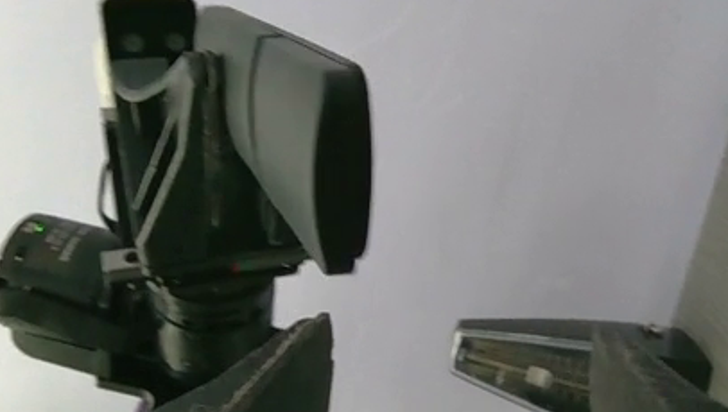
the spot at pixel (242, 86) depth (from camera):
20.3 centimeters
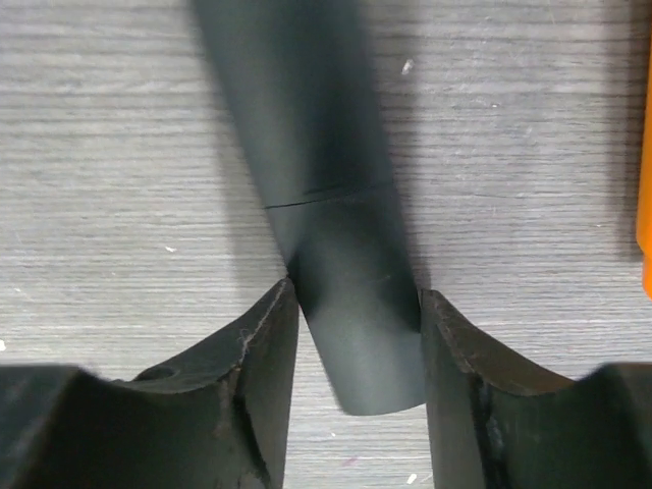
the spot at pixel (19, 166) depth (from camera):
13.5 centimeters
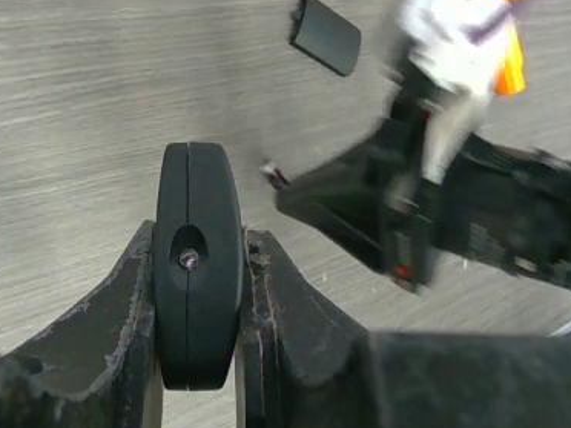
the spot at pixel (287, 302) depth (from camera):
9.7 centimeters
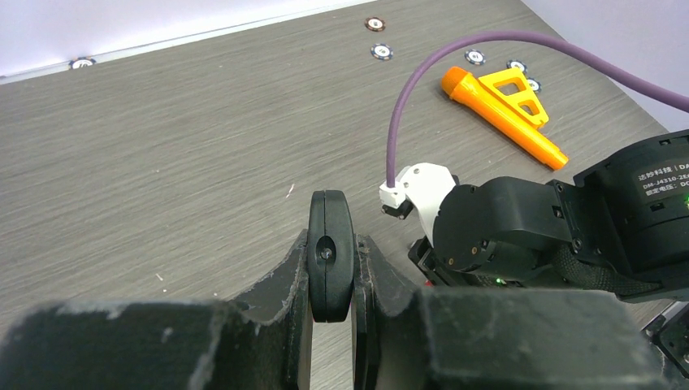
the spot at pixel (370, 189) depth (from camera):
49.2 centimeters
